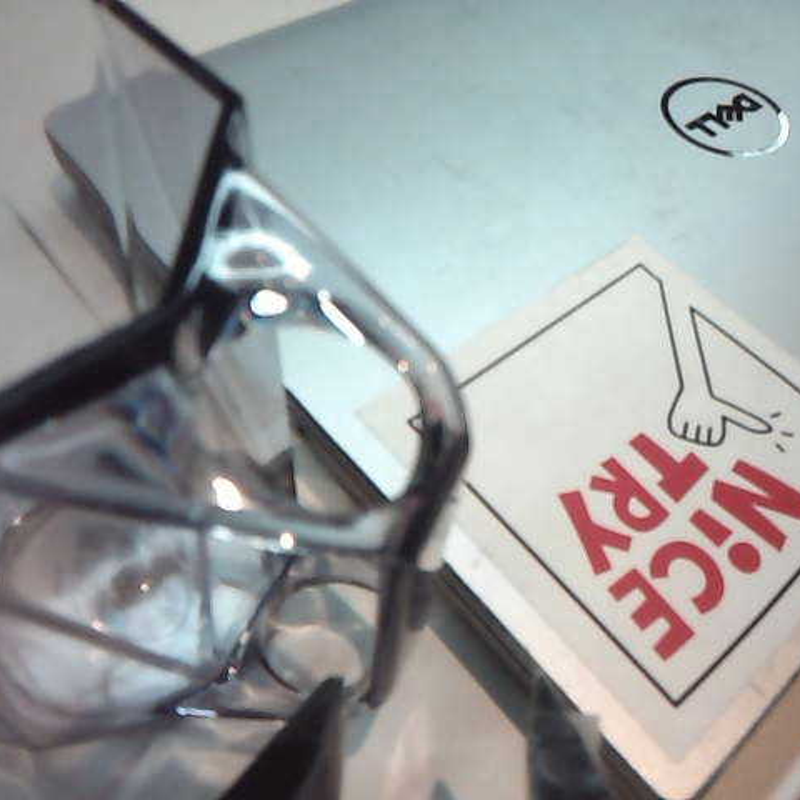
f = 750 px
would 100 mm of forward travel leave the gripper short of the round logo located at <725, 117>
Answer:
yes
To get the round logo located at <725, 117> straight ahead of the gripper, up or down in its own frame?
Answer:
up
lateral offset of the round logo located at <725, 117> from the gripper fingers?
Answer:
7.4 cm to the right
